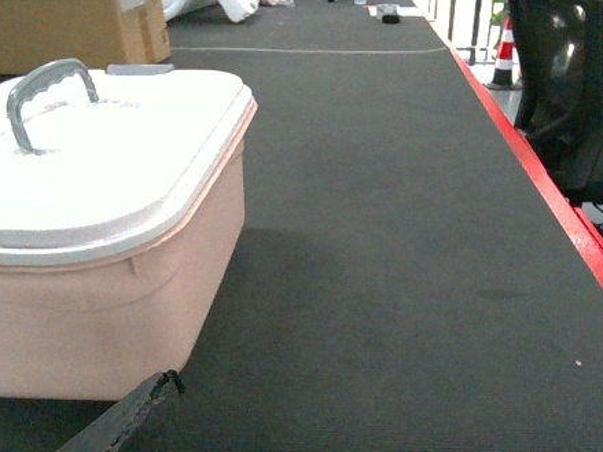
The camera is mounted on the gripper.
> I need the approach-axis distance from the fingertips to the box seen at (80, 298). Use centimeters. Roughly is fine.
18 centimeters
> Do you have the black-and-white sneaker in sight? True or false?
false
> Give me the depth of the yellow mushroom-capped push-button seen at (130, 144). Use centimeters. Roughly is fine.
I don't see the yellow mushroom-capped push-button anywhere in the frame.
